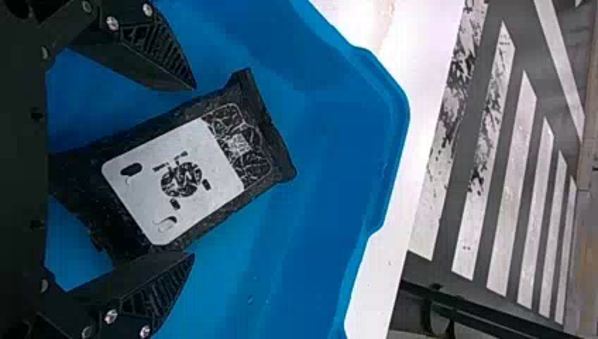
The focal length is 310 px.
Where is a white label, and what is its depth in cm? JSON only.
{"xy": [172, 180], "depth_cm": 18.1}
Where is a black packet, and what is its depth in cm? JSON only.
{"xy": [232, 109], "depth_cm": 20.9}
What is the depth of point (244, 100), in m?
0.215
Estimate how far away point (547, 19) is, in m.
3.575
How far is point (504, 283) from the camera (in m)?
2.895
